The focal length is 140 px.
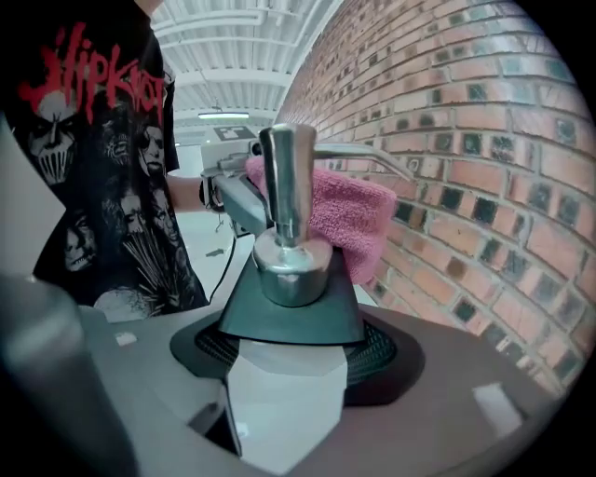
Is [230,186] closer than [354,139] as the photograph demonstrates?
Yes

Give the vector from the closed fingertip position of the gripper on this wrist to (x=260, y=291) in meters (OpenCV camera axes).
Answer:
(-0.016, -0.016, -0.026)

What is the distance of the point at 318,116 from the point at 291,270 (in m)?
1.02

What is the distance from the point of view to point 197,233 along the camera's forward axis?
224.6 centimetres

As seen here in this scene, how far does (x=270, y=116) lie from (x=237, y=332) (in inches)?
173.23

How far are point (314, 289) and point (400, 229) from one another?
0.37 metres

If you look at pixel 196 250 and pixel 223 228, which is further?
pixel 223 228

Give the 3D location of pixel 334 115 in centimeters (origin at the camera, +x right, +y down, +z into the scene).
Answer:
(19.1, -58.9, 58.4)

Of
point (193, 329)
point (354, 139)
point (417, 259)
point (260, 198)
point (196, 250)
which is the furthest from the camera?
point (196, 250)

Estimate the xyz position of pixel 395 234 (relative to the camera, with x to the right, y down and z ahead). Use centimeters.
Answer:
(27.3, 1.0, 34.6)

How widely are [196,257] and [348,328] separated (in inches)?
90.31

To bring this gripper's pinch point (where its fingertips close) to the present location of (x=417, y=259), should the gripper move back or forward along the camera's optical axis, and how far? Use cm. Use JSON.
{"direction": "forward", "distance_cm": 17.1}

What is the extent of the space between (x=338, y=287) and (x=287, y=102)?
245.4 centimetres

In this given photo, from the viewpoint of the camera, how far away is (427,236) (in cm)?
25.4

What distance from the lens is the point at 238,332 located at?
0.199 ft

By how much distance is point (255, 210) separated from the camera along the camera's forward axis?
94 millimetres

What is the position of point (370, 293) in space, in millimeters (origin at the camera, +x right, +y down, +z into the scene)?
(250, 218, 427)

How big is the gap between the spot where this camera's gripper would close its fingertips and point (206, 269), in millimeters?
1947

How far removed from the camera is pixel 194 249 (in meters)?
1.92

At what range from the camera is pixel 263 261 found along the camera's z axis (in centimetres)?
6.9

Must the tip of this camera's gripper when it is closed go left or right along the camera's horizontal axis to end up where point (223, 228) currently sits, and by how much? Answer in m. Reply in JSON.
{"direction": "left", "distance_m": 1.331}

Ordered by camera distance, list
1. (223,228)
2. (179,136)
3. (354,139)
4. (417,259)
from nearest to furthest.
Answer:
(417,259) → (354,139) → (223,228) → (179,136)

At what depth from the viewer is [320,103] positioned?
2.319ft

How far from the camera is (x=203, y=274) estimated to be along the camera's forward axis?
1530 mm

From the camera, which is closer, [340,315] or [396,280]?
[340,315]

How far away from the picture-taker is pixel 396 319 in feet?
0.20

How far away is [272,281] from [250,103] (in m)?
4.14
